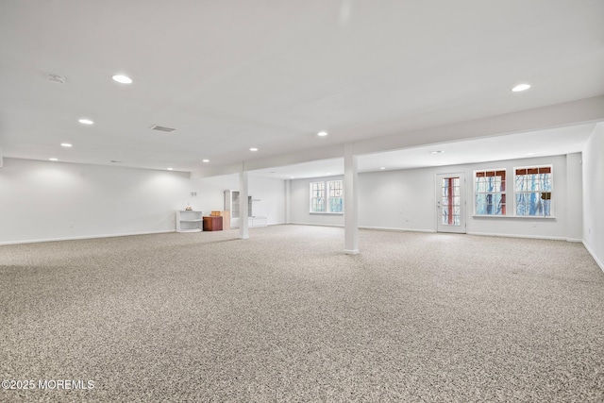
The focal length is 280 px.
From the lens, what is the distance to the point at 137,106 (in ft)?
12.5

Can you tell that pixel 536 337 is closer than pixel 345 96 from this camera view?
Yes

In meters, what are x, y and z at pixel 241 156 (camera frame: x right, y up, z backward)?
(-1.70, 1.26, -7.90)

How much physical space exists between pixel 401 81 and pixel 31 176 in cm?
1045

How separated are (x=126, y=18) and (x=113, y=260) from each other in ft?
16.8

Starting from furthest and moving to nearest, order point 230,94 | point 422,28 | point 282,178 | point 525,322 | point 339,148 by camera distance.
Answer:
point 282,178, point 339,148, point 230,94, point 525,322, point 422,28

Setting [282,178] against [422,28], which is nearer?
[422,28]

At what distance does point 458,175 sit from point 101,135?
1031 cm

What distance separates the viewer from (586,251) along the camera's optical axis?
6309mm

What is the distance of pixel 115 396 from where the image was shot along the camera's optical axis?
65.0 inches

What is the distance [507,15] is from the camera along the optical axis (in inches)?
78.9

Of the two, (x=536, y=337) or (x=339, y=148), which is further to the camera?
(x=339, y=148)

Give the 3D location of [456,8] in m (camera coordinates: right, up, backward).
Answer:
(1.05, 1.32, -1.93)

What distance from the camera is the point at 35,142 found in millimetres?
6121

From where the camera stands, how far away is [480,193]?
31.2ft

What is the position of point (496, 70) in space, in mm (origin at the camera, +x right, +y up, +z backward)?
(1935, 1302, -2812)

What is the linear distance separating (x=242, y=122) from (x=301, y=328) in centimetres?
331

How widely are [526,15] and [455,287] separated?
10.0 ft

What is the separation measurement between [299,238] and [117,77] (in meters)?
6.71

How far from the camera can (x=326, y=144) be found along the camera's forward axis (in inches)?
254

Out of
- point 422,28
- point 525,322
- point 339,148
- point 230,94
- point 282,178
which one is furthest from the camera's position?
point 282,178

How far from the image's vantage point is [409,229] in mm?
10961

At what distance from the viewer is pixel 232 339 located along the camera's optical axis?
2.36m
